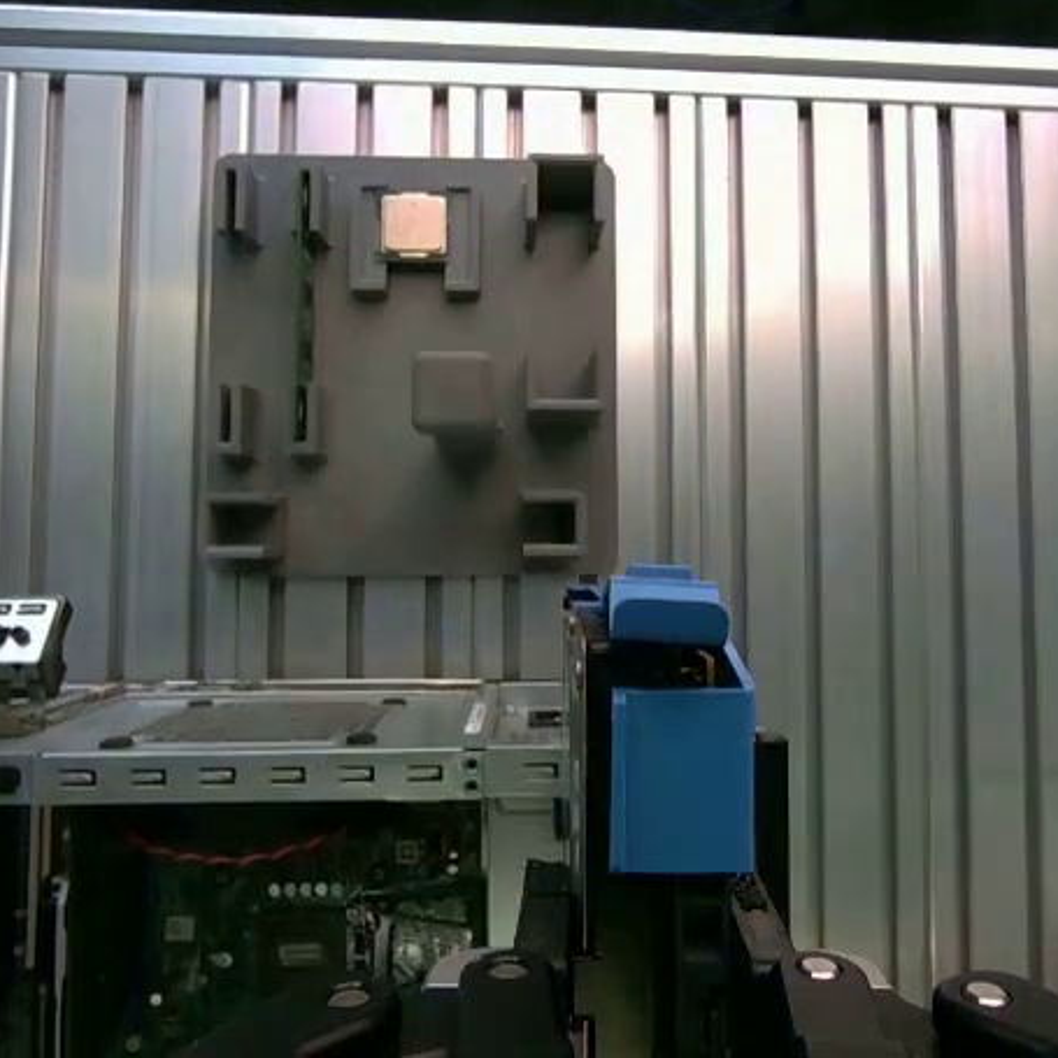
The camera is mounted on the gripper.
Would you say the blue carrier @ [675, 761] or the small chip @ [408, 222] is farther from the camera?
small chip
the small chip @ [408, 222] how wide
Give it in centimeters. Just the number.
3.2
how far between the blue carrier @ [675, 761] and the small chip @ [408, 222]
Give it in centimeters. Just the number.
39.0
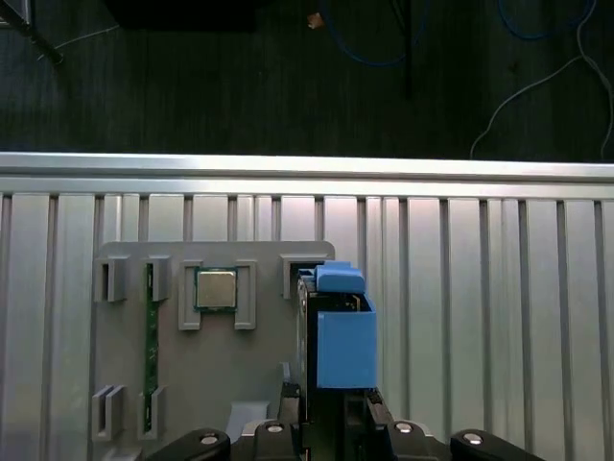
the chip @ [216, 289] how wide
Give it in centimeters. Just the number.
3.3
